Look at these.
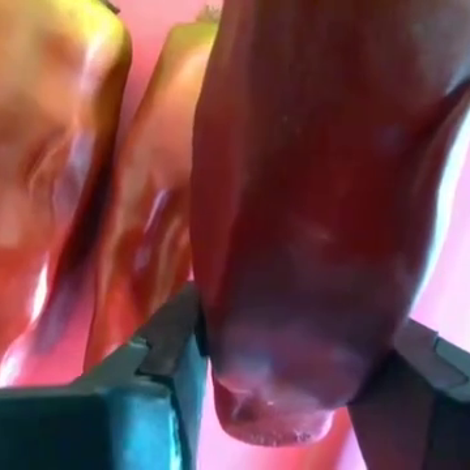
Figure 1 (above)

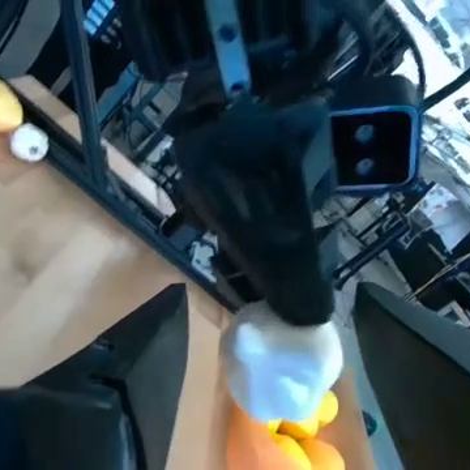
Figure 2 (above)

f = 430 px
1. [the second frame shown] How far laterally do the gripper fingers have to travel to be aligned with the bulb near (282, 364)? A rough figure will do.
Right by 6 mm
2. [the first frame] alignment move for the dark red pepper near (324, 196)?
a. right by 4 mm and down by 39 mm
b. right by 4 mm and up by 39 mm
b.
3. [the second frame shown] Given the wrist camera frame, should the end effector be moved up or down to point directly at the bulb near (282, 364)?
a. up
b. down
b.
